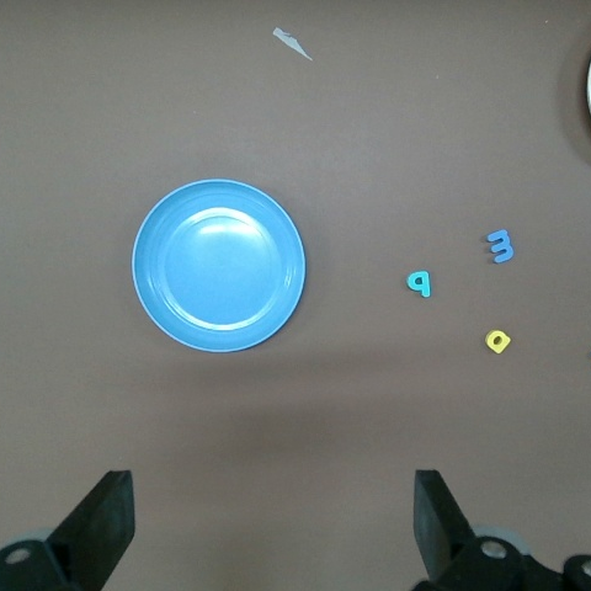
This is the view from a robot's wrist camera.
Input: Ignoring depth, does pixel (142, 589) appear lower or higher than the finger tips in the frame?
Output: Pixel (142, 589) is lower in the frame.
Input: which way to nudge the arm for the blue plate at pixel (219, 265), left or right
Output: Left for the blue plate at pixel (219, 265).
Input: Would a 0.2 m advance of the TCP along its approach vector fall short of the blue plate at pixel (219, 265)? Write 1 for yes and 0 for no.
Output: 1
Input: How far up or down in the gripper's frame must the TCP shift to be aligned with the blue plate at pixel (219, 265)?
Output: Shift 0.069 m up.
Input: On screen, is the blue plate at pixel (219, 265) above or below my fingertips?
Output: The blue plate at pixel (219, 265) appears above the fingertips in the image.
